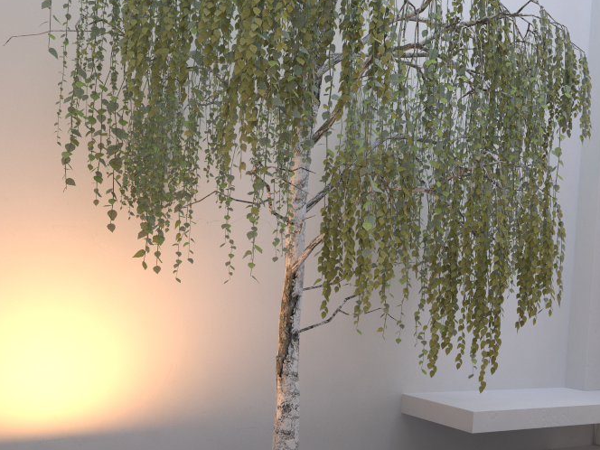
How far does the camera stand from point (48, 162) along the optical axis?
11.5 feet

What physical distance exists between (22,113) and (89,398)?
117cm

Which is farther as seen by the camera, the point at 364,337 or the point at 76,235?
the point at 364,337

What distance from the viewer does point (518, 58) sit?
3098 mm

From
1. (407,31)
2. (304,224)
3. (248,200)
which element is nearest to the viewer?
(304,224)

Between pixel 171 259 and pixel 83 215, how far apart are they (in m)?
0.38

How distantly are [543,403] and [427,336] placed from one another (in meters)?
0.75

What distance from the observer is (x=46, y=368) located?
346 centimetres

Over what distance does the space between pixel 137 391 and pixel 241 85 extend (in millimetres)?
1777

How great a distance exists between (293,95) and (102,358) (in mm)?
1652

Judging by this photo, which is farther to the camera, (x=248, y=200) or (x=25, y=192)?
(x=248, y=200)

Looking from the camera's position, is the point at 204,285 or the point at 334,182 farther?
the point at 204,285

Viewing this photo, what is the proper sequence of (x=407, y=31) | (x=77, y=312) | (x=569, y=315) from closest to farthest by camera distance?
(x=77, y=312), (x=407, y=31), (x=569, y=315)

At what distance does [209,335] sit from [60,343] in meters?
0.58

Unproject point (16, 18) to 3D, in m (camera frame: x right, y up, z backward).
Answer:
(-1.06, 0.78, -3.51)

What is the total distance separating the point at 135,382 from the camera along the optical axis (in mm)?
3574

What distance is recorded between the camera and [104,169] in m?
3.59

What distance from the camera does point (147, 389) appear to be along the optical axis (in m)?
3.59

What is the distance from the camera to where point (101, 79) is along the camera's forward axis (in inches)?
142

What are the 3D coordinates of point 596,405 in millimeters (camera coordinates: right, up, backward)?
(1519, -932, -3698)

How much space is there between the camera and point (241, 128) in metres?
2.32

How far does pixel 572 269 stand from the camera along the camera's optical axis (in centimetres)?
453

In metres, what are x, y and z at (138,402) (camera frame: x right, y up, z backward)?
(-0.67, -0.78, -3.57)
